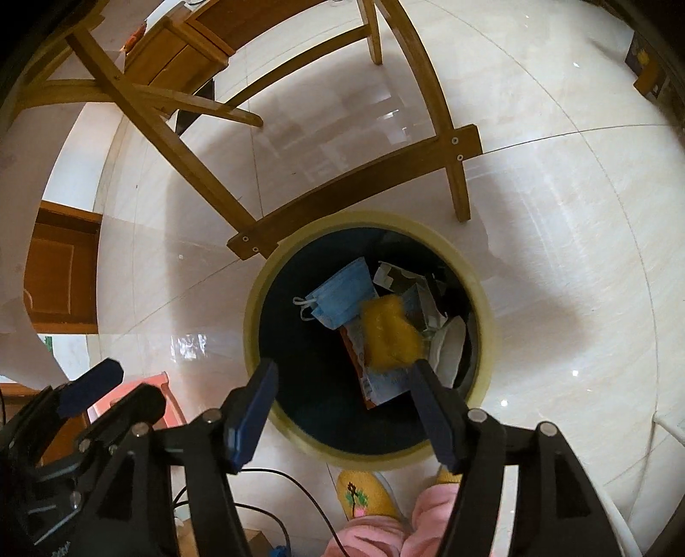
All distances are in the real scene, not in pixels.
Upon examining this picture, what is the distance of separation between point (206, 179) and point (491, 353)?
1.283 feet

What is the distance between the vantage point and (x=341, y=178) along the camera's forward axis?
0.32 metres

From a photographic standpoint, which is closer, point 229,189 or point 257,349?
point 257,349

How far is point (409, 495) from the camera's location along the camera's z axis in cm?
38.7

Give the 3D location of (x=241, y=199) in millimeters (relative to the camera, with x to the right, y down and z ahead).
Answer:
(-263, -245, 608)

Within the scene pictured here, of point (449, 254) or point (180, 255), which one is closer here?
point (449, 254)

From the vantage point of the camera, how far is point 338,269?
0.33 meters

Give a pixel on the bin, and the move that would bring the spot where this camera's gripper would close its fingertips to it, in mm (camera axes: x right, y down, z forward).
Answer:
(257,300), offset (-88, -31, 125)

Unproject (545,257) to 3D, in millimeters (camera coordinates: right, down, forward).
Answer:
(344, -64, 347)

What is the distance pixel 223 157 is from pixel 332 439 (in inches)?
31.34

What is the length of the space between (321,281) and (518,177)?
0.41 m

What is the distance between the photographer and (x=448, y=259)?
0.19 m

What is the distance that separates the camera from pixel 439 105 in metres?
0.25

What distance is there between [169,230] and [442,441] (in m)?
0.99

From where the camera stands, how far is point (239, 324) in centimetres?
59.1

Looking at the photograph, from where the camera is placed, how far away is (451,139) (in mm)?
274

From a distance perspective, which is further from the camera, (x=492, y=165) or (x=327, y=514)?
(x=327, y=514)

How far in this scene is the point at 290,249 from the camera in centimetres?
24.5
